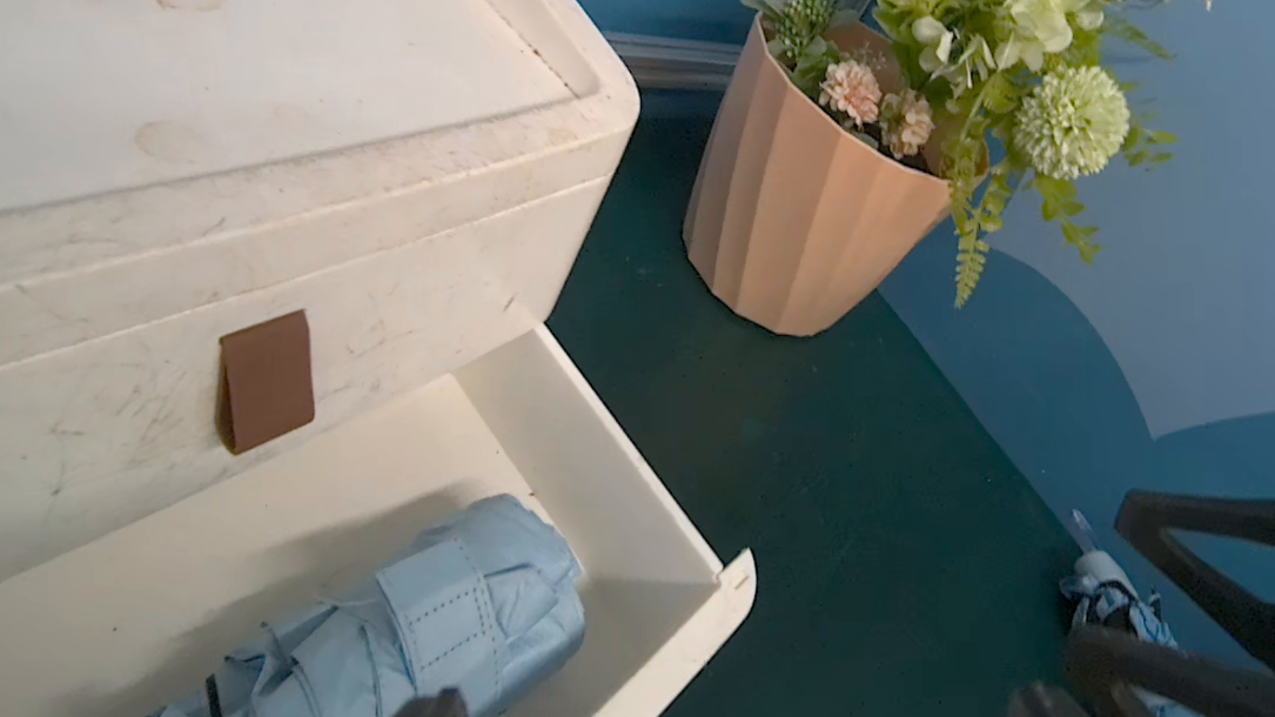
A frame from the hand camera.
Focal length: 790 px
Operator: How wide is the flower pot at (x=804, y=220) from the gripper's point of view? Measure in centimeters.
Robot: About 15.3 centimeters
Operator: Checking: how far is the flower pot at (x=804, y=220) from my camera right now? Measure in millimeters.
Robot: About 525 millimeters
